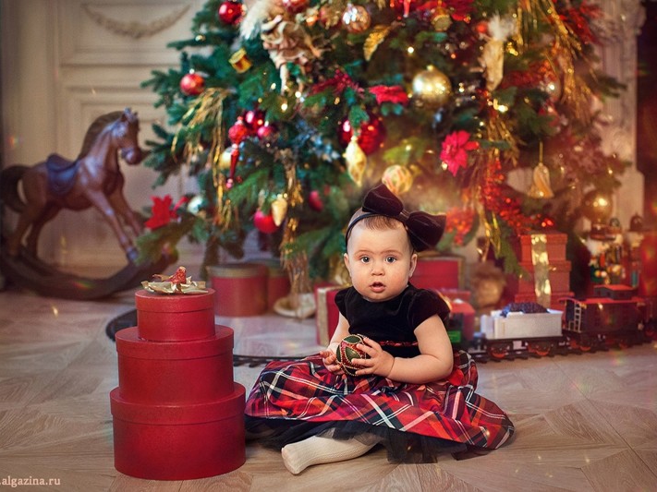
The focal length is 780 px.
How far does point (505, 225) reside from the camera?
8.18 ft

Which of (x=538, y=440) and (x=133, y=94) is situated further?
(x=133, y=94)

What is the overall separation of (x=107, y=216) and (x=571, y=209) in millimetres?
1892

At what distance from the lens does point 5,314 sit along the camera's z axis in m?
3.01

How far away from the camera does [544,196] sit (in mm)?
2578

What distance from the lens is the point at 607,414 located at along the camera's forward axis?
5.67 feet

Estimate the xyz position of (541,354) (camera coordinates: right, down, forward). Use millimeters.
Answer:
(620, 314, 2265)

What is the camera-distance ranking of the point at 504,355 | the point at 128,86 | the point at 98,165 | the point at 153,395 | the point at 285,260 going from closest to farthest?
1. the point at 153,395
2. the point at 504,355
3. the point at 285,260
4. the point at 98,165
5. the point at 128,86

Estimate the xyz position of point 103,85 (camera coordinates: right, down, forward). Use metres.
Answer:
(-1.14, -0.81, 3.94)

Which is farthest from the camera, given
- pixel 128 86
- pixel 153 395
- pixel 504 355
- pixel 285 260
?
pixel 128 86

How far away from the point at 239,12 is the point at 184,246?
1.59 metres

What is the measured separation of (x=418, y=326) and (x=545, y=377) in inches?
27.5

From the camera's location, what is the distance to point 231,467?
1.39 metres

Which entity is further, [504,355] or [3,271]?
[3,271]

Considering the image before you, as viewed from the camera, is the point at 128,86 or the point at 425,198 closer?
the point at 425,198

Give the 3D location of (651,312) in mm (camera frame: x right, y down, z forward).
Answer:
(1046, 215, 2527)

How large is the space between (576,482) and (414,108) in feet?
4.92

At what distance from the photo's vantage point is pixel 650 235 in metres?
2.68

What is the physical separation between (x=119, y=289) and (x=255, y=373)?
130cm

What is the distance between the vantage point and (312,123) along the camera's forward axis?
247cm

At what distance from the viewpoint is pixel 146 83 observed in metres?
3.11

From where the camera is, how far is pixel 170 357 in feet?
4.35

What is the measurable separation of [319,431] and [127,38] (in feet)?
9.86
